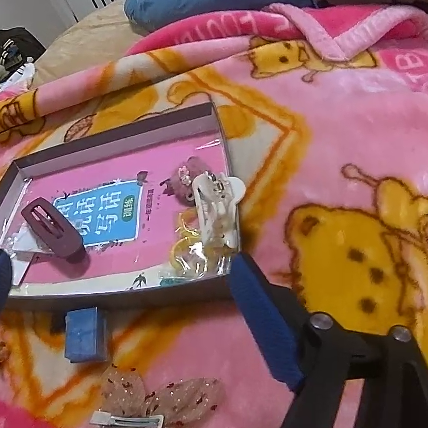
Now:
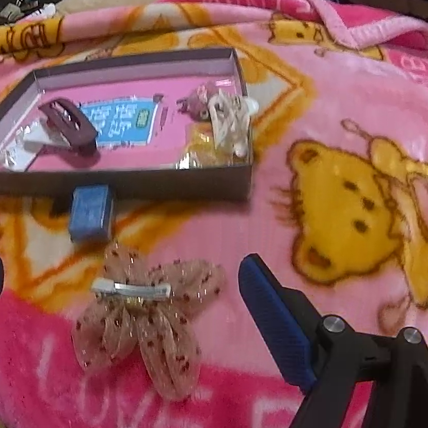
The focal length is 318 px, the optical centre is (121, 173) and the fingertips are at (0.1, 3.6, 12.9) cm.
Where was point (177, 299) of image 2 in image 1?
[171, 424]
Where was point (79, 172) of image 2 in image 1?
[68, 293]
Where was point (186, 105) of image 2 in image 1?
[171, 185]
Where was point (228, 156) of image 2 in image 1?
[219, 250]
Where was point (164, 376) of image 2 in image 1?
out of view
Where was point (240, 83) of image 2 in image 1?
[225, 146]
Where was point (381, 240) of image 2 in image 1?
[391, 318]
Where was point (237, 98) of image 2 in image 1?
[220, 181]
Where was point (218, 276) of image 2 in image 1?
[214, 394]
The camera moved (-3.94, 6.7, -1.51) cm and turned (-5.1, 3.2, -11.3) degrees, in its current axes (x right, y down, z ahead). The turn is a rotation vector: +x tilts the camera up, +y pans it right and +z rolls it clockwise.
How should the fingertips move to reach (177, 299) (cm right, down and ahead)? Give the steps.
Same point in image 1: (171, 424)
Lens distortion: too large to triangulate
Depth by eye: about 17.2 cm
Right of the camera: about 3.2 cm
Down from the camera: about 7.3 cm
Offset = (right, down, depth) - fingertips = (3.2, 7.3, 17.2) - (0.1, 3.6, 12.9) = (3.1, 3.7, 4.3) cm
Is that point where the fingertips would close? no
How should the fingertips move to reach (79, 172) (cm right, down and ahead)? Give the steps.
Same point in image 1: (68, 293)
Lens distortion: too large to triangulate
Depth by eye: about 25.6 cm
Right of the camera = (x - centre x) * depth / focal length = (79 - 121) * 25.6 / 318 = -3.4 cm
Down from the camera = (y - centre y) * depth / focal length = (172 - 173) * 25.6 / 318 = -0.1 cm
Offset = (right, down, depth) - fingertips = (-3.4, -0.1, 25.6) - (0.1, 3.6, 12.9) = (-3.5, -3.7, 12.7) cm
Is that point where the fingertips would close? no
